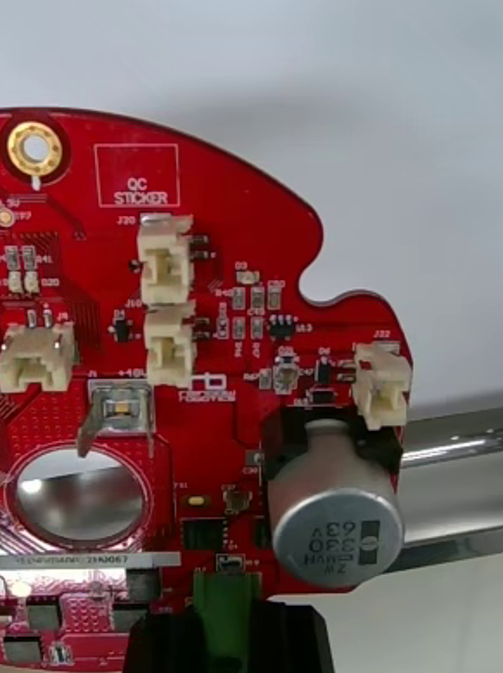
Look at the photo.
Q1. Tell me if the point at (x=203, y=82) is farther away than the point at (x=249, y=393).
A) No B) Yes
A1. B)

